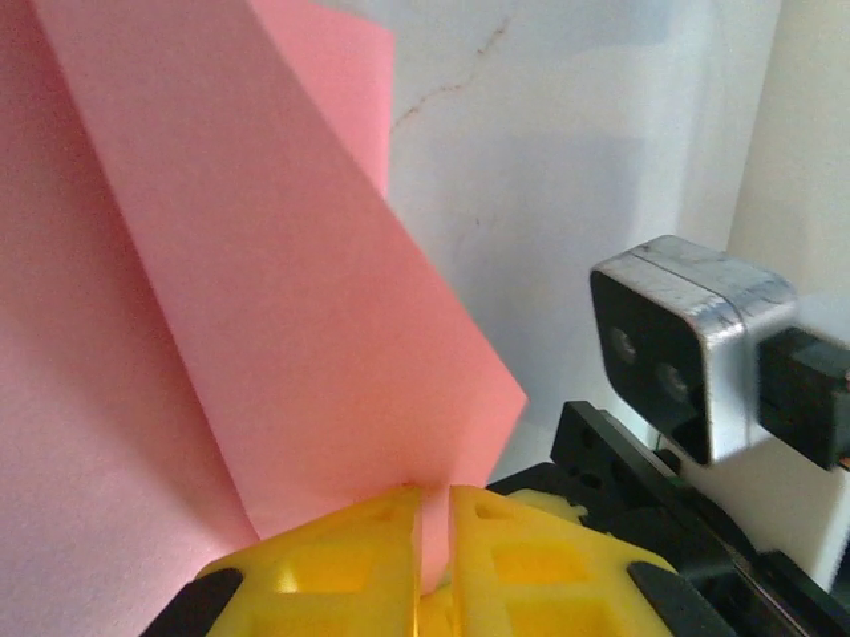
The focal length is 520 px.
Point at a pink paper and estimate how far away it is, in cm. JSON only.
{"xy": [347, 378], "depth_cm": 10.3}
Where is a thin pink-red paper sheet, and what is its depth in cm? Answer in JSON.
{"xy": [219, 133], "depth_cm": 7.9}
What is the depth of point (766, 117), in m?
0.564
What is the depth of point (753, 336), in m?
0.101
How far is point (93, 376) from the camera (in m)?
0.077
